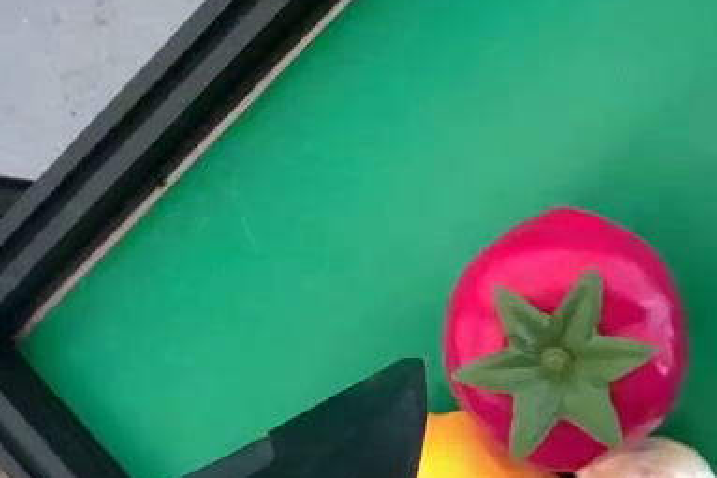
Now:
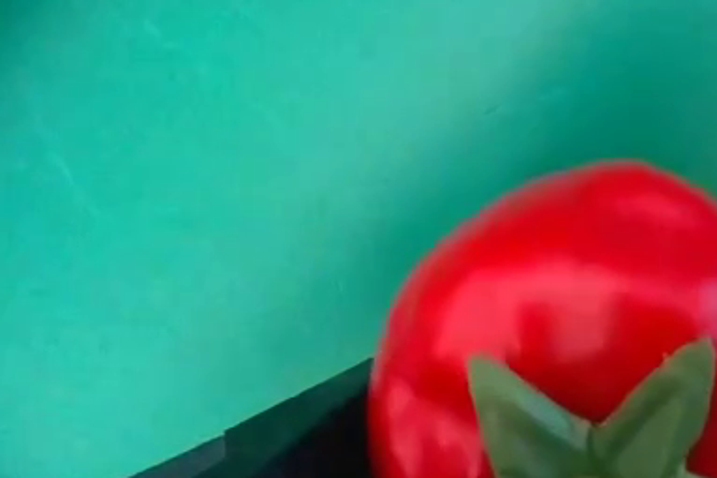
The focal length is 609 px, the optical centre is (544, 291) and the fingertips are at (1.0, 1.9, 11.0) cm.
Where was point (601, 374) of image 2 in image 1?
[554, 292]
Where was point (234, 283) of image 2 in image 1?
[352, 290]
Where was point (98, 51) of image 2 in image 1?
[274, 161]
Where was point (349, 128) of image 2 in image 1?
[425, 205]
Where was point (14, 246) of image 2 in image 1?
[207, 275]
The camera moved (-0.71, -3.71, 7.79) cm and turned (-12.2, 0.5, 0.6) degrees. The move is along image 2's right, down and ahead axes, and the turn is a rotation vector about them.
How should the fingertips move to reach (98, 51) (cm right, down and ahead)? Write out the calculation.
Match in image 1: (274, 161)
Lens distortion: small
Corrected for the turn = (274, 161) rotated by (12.2, -0.5, -0.6) degrees = (246, 19)
Shift in x = 246 − 98 = 148 px
Pixels from centre = 246 − 544 = -298 px
Depth = (focal length × move right − pixels from centre × move ahead) ÷ shift = (609 × (-0.71) − (-298) × 7.79) ÷ 148 = (-432.39 − (-2321.42)) ÷ 148 = 1889.03 ÷ 148 = 12.8 cm
Right of the camera = (x − centre x) × depth ÷ focal length = (98 − 544) × 12.8 ÷ 609 = -9.4 cm
Down from the camera = (y − centre y) × depth ÷ focal length = (51 − 291) × 12.8 ÷ 609 = -5.0 cm
From the fingertips = (right, down, depth) − fingertips = (-9.4, -5.0, 12.8) − (1.0, 1.9, 11.0) = (-10.4, -6.9, 1.8) cm
Would the fingertips close on that exact spot? no
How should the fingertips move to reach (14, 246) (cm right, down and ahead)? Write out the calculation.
Match in image 1: (207, 275)
Lens distortion: small
Corrected for the turn = (207, 275) rotated by (12.2, -0.5, -0.6) degrees = (189, 146)
Shift in x = 189 − 14 = 175 px
Pixels from centre = 189 − 544 = -355 px
Depth = (focal length × move right − pixels from centre × move ahead) ÷ shift = (609 × (-0.71) − (-355) × 7.79) ÷ 175 = (-432.39 − (-2765.45)) ÷ 175 = 2333.06 ÷ 175 = 13.3 cm
Right of the camera = (x − centre x) × depth ÷ focal length = (14 − 544) × 13.3 ÷ 609 = -11.6 cm
Down from the camera = (y − centre y) × depth ÷ focal length = (246 − 291) × 13.3 ÷ 609 = -1.0 cm
From the fingertips = (right, down, depth) − fingertips = (-11.6, -1.0, 13.3) − (1.0, 1.9, 11.0) = (-12.6, -2.9, 2.3) cm
Would the fingertips close on that exact spot? no
